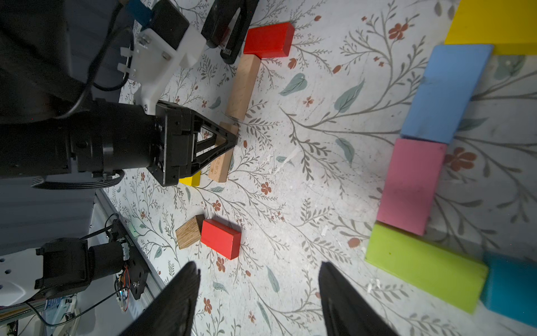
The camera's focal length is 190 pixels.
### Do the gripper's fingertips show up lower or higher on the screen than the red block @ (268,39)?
In the picture, the gripper's fingertips appear lower than the red block @ (268,39).

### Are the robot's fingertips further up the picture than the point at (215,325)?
Yes.

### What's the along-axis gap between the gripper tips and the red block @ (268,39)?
0.193 metres from the fingertips.

